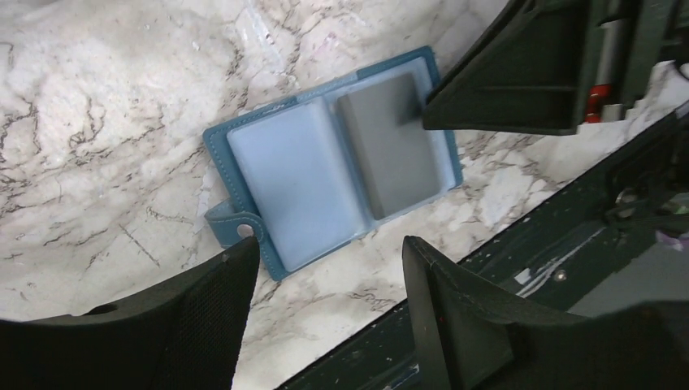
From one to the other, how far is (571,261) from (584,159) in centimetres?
9.8

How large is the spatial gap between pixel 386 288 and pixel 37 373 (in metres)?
0.24

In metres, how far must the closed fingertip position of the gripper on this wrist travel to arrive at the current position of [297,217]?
0.07

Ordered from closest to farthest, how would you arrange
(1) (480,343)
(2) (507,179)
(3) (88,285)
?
1. (1) (480,343)
2. (3) (88,285)
3. (2) (507,179)

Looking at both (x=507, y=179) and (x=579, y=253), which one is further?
(x=579, y=253)

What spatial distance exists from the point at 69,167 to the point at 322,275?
0.519 feet

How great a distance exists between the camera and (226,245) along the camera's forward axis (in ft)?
0.65

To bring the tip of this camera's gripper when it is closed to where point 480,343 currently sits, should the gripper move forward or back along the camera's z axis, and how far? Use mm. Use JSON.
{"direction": "back", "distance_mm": 83}

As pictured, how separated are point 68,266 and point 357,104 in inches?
7.32

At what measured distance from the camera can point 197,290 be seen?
87 millimetres

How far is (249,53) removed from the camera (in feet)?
0.65

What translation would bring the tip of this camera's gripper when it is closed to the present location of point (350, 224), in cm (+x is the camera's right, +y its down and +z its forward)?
(0.9, -0.2, 8.5)

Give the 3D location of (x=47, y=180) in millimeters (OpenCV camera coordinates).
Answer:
(-153, -10, 178)

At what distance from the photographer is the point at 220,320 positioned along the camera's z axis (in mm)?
101

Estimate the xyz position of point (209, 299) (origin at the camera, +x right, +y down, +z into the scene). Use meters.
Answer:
(-0.037, 0.027, 0.093)

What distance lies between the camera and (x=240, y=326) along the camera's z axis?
121 millimetres

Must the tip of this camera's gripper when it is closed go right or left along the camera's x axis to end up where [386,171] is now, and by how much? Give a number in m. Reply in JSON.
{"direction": "right", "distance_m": 0.033}

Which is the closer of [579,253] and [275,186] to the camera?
[275,186]

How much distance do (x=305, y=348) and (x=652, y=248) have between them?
0.39 meters

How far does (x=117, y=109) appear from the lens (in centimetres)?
18.2

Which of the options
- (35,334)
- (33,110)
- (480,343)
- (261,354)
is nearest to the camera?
(35,334)

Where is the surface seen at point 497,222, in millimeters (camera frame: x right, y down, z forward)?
(126, 19, 295)

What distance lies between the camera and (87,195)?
0.18m

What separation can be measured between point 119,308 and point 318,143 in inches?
6.04

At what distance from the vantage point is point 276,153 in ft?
0.66

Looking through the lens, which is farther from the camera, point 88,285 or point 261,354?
point 261,354

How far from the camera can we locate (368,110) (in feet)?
0.72
